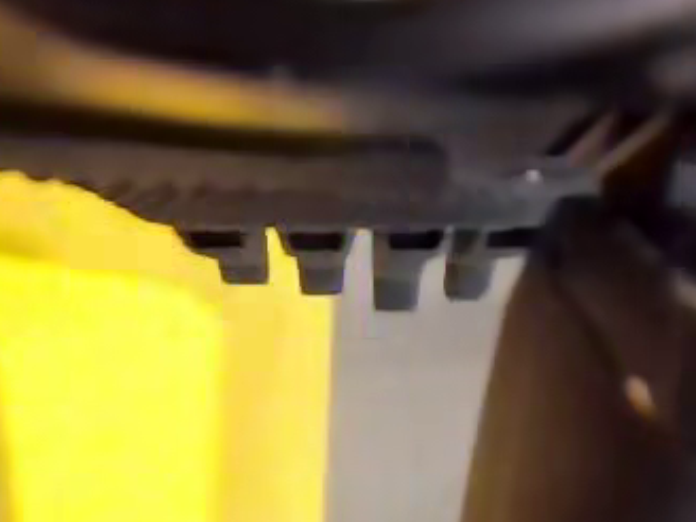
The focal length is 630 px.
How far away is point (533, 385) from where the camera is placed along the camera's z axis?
6.4 centimetres

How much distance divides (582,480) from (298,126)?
0.041 meters

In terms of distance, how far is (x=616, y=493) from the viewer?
53 millimetres

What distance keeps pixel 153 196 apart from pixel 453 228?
40 millimetres

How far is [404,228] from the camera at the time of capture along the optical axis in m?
0.087

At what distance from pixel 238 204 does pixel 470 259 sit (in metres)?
0.051

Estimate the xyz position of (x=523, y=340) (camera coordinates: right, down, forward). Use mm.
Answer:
(19, 9, 67)

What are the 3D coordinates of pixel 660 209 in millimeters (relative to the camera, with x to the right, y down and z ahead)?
(28, -5, 56)

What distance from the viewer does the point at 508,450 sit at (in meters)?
0.066

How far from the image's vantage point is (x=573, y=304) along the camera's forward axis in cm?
6.1

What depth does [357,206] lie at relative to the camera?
0.076 m

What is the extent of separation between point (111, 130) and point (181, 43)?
1.2 cm

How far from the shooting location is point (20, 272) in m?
0.131

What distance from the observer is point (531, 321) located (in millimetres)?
66

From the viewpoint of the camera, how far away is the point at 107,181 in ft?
0.222

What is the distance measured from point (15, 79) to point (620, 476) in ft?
0.197

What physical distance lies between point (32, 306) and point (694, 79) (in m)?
0.127

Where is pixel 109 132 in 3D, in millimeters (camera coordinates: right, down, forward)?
(-21, -11, 59)
